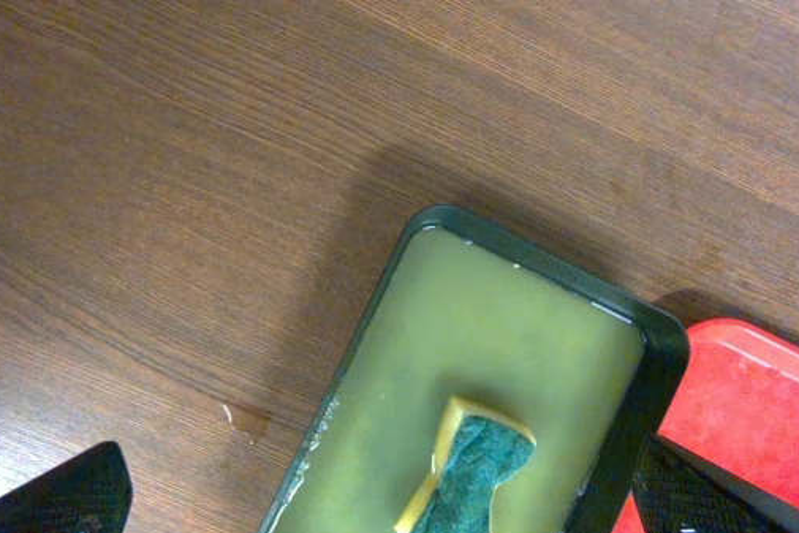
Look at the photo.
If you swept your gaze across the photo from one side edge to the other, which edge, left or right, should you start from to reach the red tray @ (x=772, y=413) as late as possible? left
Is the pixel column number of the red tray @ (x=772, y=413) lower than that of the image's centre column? no
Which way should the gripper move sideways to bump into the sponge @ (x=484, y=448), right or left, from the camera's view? right
